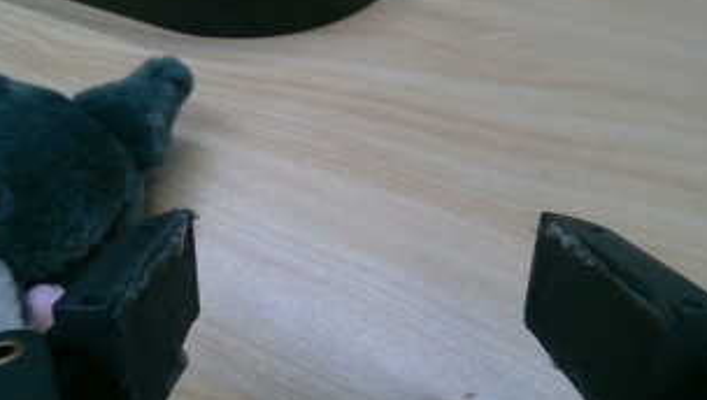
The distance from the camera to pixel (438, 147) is 177 millimeters.
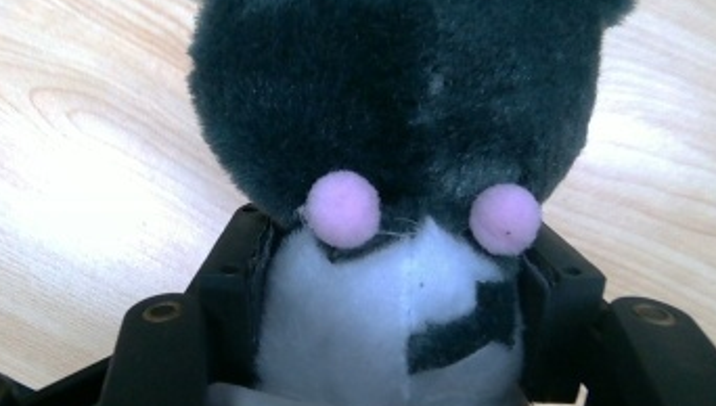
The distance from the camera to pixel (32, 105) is 219 millimeters.
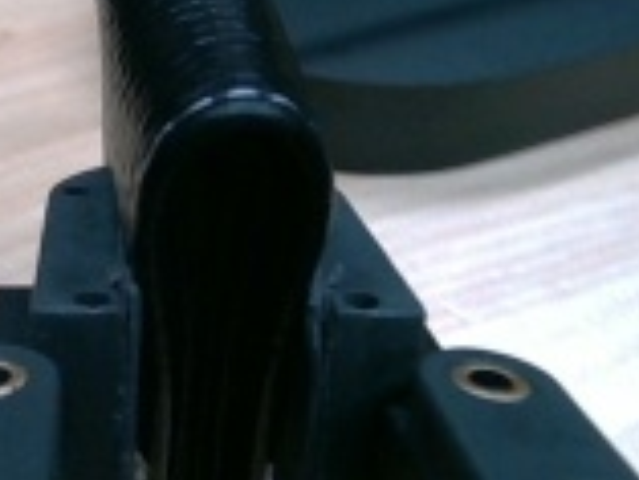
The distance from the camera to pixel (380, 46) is 306 millimeters.
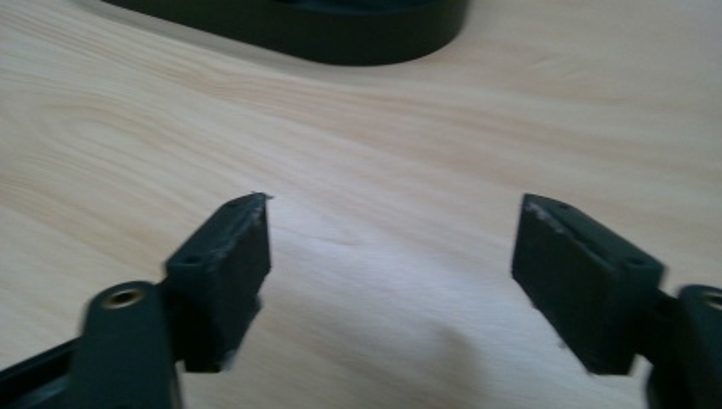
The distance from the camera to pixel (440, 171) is 161 millimeters.
